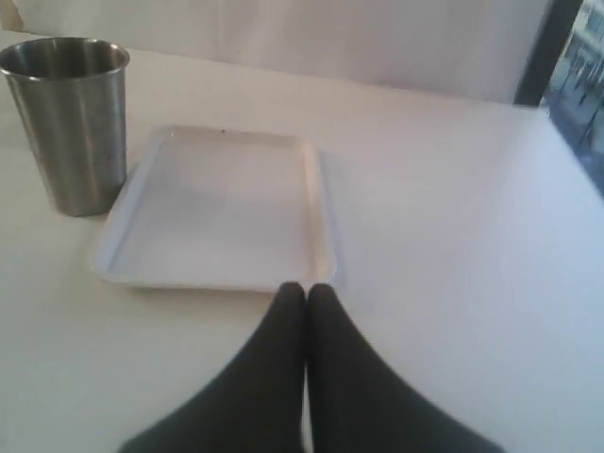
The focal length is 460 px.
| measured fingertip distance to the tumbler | 28.2 centimetres |
